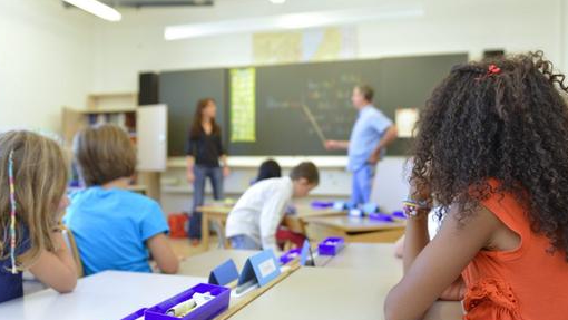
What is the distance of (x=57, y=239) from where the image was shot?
1387 millimetres

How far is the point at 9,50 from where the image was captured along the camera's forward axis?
557 cm

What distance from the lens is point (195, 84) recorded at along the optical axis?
6429 mm

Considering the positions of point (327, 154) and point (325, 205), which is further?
point (327, 154)

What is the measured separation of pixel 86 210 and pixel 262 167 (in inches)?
70.3

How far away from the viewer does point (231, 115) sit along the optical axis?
635 centimetres

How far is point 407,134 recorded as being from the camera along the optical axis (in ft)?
18.7

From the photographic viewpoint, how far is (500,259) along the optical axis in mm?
915

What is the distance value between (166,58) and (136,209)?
17.0 ft

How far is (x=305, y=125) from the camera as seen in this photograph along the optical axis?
6.07 m

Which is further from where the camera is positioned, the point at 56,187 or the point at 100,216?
the point at 100,216

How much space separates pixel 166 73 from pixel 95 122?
1239 millimetres

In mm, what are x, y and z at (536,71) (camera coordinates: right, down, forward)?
(519, -181, 984)

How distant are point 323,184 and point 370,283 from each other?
15.6ft

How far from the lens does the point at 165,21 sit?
672cm

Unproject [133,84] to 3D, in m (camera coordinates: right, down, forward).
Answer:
(-2.13, -1.07, 6.84)

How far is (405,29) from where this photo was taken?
225 inches

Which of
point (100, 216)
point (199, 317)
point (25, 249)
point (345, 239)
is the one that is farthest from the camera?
point (345, 239)

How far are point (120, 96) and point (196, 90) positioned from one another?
1.21 metres

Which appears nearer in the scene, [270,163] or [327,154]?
[270,163]

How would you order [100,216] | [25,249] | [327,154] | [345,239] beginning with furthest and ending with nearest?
[327,154], [345,239], [100,216], [25,249]

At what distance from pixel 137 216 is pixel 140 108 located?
4.79 meters

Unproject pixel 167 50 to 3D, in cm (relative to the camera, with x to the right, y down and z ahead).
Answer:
(-160, -150, 667)
